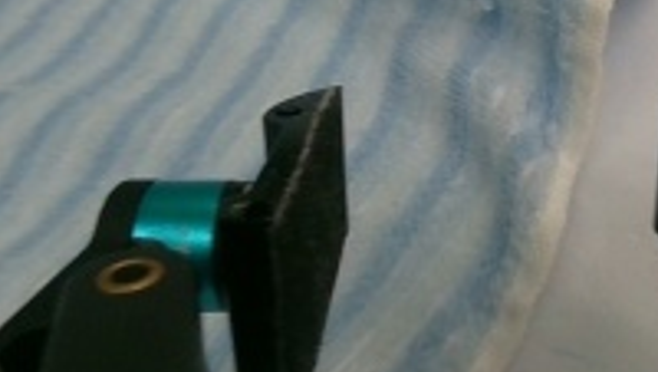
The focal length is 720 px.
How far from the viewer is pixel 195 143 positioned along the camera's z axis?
0.568ft

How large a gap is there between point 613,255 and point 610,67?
0.046 meters

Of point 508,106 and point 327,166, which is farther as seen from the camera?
point 508,106

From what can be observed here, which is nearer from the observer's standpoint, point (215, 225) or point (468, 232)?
point (215, 225)

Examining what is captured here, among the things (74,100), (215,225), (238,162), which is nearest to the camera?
(215,225)

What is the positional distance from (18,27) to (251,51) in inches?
2.91

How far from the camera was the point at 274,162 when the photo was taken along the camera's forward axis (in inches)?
3.33

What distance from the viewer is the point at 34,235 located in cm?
17.3

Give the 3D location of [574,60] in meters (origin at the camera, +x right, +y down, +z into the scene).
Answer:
(0.052, -0.026, 0.145)

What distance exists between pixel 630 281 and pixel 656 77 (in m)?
0.049

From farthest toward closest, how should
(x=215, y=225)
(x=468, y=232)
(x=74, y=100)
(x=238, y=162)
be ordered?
1. (x=74, y=100)
2. (x=238, y=162)
3. (x=468, y=232)
4. (x=215, y=225)

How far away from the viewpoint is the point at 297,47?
0.590ft

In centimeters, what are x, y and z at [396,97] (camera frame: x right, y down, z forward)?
(1.6, -2.1, 16.4)

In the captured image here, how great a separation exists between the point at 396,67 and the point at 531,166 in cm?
4.3

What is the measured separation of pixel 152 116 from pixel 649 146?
0.116 m

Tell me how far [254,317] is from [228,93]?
4.34 inches

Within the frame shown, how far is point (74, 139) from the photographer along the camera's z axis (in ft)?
0.604

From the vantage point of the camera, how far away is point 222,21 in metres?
0.191

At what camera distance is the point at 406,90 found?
0.163m

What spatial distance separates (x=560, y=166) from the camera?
14.0 centimetres

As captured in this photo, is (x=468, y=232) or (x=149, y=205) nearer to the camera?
(x=149, y=205)

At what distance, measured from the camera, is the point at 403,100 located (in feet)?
0.534

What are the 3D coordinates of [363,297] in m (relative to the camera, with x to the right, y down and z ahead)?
(0.007, 0.022, 0.143)
